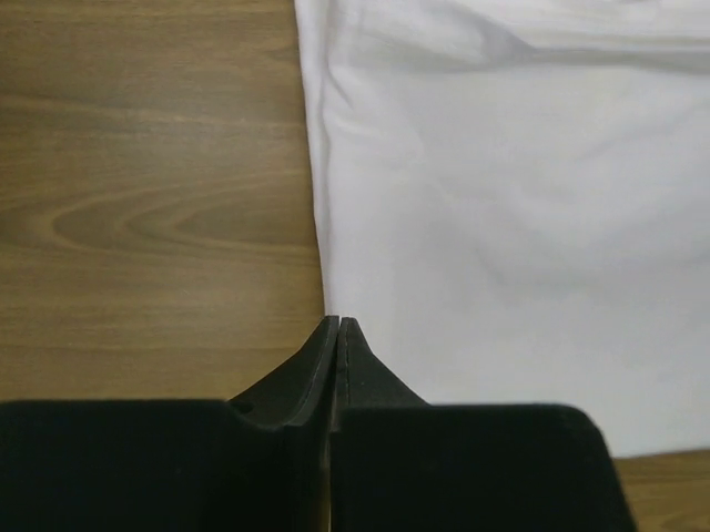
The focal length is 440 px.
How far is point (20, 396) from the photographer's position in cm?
22.8

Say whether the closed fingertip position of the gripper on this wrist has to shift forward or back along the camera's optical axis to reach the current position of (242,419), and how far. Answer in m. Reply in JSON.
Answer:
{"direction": "back", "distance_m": 0.108}

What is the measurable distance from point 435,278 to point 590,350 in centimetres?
10.4

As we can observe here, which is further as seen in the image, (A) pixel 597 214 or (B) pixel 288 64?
(A) pixel 597 214

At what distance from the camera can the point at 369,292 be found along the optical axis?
22.5cm

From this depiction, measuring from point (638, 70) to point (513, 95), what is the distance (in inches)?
2.41

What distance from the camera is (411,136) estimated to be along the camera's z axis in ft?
0.67

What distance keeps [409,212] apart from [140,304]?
5.63 inches

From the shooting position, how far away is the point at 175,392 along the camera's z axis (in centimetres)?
23.5

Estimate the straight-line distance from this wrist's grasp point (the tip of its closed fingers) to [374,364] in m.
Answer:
0.05

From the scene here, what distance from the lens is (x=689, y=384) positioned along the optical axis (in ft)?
0.85

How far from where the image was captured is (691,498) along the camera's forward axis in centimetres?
28.9

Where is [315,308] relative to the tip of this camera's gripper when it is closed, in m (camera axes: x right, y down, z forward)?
(-0.016, 0.001, 0.077)

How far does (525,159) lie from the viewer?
211 mm

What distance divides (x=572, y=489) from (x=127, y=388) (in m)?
0.25

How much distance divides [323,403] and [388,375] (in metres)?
0.02

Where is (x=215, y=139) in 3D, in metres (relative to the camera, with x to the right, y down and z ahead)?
(-0.065, -0.060, 0.197)

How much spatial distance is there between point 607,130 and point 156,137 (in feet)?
0.70

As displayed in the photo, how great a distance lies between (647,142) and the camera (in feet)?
0.70

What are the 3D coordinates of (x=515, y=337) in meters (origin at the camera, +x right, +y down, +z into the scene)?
(0.087, 0.037, 0.241)

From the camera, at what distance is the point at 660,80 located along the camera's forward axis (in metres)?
0.20

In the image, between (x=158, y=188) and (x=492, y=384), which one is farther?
(x=492, y=384)

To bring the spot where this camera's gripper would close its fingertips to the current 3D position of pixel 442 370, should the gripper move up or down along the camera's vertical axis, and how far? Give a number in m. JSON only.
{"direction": "down", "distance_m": 0.037}

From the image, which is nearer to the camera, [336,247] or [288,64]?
[288,64]

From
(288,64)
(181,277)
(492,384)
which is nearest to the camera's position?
(288,64)

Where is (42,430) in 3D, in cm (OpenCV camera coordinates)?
(-2.4, 1.2, 3.2)

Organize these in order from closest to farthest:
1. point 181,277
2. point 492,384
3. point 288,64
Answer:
point 288,64 → point 181,277 → point 492,384
